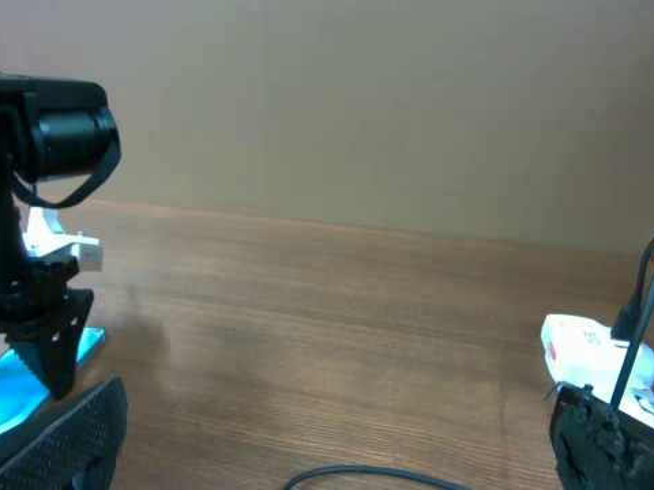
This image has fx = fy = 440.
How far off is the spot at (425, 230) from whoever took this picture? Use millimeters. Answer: 628 mm
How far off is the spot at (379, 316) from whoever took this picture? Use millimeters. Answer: 446 mm
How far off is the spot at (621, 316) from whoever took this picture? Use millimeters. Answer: 325 mm
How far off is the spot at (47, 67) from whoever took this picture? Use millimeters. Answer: 637 mm
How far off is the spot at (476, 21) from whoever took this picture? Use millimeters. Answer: 500 mm
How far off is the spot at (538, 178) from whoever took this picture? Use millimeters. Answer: 564 mm
